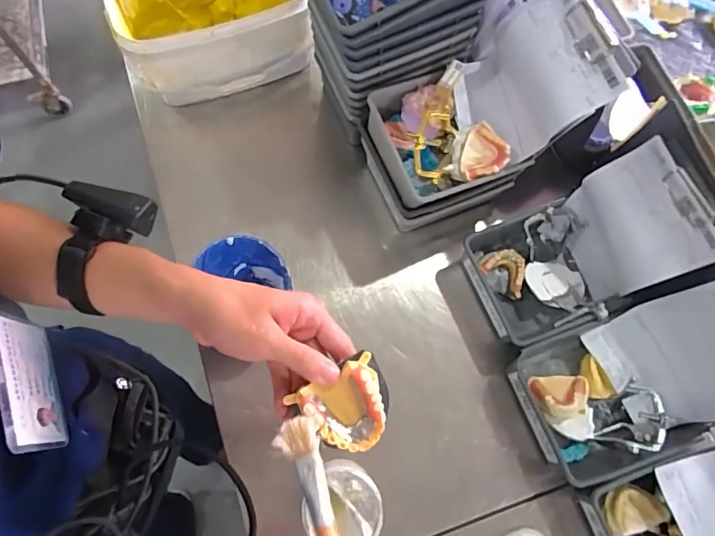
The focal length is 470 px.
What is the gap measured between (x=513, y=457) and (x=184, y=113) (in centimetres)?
69.1

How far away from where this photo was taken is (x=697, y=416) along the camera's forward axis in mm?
583

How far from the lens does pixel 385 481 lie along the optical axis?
22.96 inches

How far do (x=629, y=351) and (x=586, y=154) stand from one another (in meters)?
0.28

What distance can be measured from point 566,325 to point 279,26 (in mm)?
546

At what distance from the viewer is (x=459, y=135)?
59.0 cm

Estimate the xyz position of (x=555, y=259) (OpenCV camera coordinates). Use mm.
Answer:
(276, -12, 679)

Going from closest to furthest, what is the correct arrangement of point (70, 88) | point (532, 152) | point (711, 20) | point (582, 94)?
1. point (582, 94)
2. point (532, 152)
3. point (711, 20)
4. point (70, 88)

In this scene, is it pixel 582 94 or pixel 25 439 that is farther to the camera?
pixel 582 94

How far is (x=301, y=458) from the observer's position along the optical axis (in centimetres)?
27.8

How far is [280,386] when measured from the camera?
0.37m

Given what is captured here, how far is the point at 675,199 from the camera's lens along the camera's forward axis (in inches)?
21.04

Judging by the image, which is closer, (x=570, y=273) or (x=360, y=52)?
(x=360, y=52)

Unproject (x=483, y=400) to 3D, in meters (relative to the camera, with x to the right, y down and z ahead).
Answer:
(0.163, 0.173, 0.629)

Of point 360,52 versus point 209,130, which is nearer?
point 360,52

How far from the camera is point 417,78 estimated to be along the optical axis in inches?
23.50

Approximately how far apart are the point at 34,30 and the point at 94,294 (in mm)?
1680

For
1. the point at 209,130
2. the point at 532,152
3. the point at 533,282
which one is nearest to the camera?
the point at 532,152

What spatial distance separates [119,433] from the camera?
471mm

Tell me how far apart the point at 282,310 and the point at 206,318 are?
0.06 m

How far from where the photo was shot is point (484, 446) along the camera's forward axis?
1.999 feet

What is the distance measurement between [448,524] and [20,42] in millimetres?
1879

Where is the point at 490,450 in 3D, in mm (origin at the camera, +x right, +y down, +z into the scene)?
(166, 232, 608)
